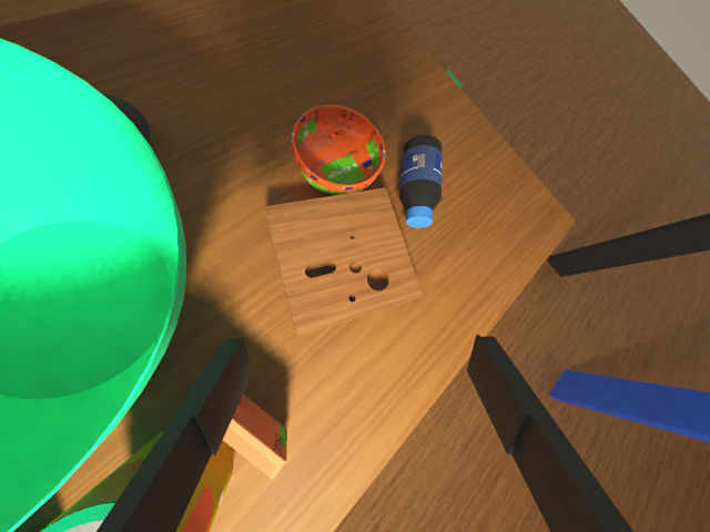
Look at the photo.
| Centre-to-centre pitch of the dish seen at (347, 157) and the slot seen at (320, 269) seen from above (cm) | 14.6 |
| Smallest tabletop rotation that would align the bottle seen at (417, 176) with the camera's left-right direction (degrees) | 84 |
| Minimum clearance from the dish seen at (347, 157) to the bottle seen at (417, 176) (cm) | 2.6 |
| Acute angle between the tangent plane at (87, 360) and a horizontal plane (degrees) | 0 |
